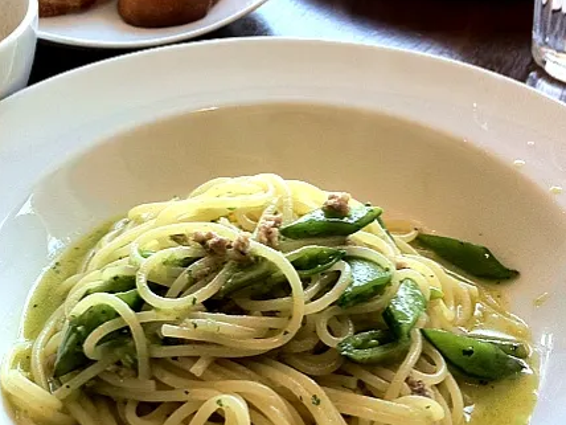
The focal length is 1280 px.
Looking at this photo, what's the depth of the spaghetti pasta?
A. 44.9cm
B. 25.7cm
A
